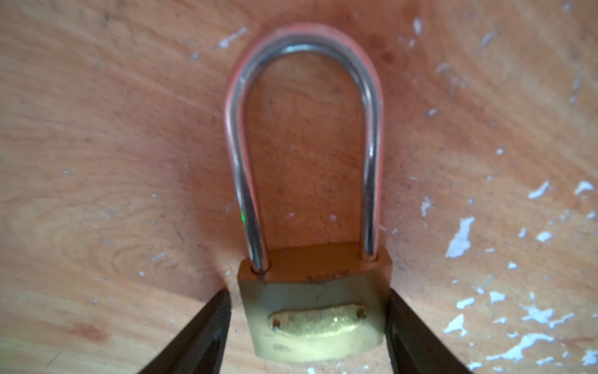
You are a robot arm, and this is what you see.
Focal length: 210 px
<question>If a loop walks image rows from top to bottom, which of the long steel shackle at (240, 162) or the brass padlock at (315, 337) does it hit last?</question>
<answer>the brass padlock</answer>
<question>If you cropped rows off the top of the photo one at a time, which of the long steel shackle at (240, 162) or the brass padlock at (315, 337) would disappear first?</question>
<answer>the long steel shackle</answer>
